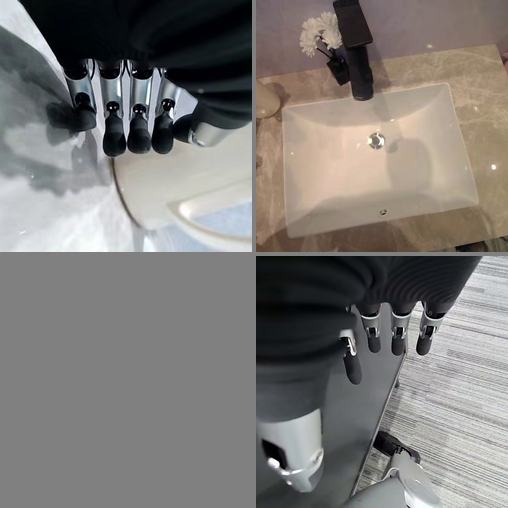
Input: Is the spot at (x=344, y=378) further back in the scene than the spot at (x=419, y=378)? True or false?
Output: false
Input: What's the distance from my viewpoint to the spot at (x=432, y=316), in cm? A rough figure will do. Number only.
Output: 11
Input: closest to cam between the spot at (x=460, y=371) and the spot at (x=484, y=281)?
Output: spot at (x=460, y=371)
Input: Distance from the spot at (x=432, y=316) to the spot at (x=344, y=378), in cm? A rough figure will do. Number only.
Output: 11
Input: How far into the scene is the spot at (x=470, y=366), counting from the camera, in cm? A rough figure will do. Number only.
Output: 64
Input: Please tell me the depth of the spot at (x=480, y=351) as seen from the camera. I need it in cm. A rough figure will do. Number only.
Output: 65
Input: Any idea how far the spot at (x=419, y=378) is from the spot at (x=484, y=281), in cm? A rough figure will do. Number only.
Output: 52
